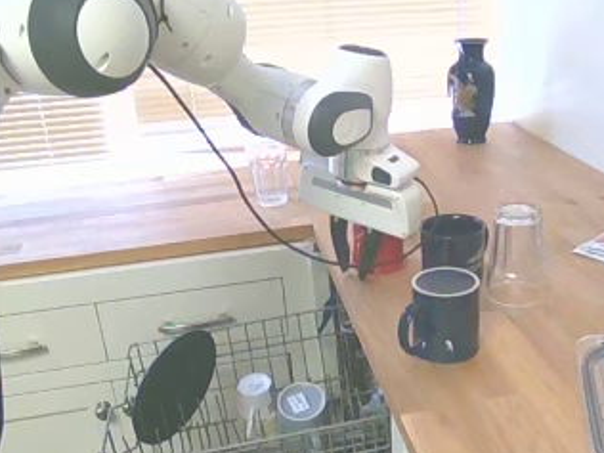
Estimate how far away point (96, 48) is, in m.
0.578
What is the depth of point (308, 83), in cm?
95.2
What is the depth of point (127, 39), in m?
0.592
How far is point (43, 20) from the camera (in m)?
0.569
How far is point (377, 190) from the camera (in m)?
1.044
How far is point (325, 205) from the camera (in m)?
1.125
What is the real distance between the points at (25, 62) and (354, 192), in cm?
55.6
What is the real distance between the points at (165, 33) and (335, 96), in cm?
27.3
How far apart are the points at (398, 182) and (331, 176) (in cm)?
12.3
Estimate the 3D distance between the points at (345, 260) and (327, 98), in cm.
30.9
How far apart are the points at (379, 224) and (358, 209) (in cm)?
4.0
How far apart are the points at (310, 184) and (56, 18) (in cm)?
58.8
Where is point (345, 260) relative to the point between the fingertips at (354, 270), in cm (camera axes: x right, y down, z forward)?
-1.5, -1.5, -0.8
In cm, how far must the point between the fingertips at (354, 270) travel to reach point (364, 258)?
4.2
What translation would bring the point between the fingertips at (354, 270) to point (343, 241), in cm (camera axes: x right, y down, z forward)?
-1.7, -4.4, -2.4
